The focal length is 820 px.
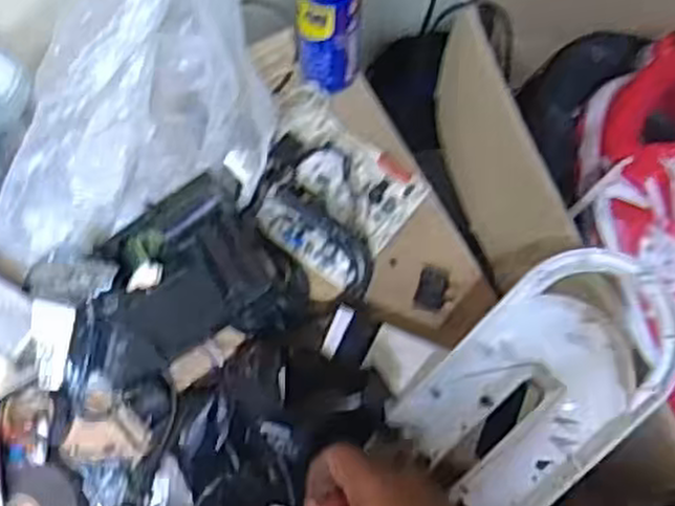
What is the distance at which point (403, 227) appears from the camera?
0.704 meters

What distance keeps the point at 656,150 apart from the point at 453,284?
188 mm

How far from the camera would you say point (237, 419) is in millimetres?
599

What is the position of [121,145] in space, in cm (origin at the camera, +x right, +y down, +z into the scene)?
(-16.3, -8.1, 61.3)

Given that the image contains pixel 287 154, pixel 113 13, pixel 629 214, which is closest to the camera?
pixel 113 13

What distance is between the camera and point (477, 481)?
22.16 inches

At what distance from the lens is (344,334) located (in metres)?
0.633

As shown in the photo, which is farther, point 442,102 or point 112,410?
point 442,102

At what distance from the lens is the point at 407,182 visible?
713mm

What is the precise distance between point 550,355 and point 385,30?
70.5cm

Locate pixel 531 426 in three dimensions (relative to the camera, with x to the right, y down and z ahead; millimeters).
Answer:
(132, 118, 556)

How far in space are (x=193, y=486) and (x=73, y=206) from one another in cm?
23.2

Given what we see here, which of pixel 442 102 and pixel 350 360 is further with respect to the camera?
pixel 442 102

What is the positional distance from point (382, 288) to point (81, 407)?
26.2cm

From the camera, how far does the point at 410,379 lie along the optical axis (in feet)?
2.009

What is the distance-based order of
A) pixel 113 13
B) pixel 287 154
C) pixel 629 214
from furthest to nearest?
1. pixel 287 154
2. pixel 629 214
3. pixel 113 13

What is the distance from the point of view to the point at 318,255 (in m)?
0.690

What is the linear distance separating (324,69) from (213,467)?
1.156 feet

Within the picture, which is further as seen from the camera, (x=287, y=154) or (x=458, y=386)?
(x=287, y=154)

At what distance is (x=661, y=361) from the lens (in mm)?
508

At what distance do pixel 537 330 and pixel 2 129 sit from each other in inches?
15.86

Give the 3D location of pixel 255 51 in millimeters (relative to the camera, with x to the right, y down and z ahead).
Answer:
(-76, -185, 753)

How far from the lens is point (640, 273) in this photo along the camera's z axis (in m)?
0.531
